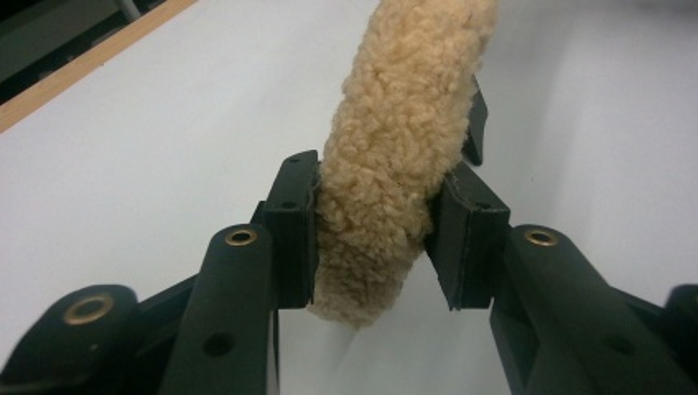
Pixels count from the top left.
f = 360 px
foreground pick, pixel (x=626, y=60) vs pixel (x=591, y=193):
pixel (x=591, y=193)
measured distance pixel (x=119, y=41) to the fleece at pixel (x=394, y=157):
44.4 centimeters
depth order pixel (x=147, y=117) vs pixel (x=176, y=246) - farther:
pixel (x=147, y=117)
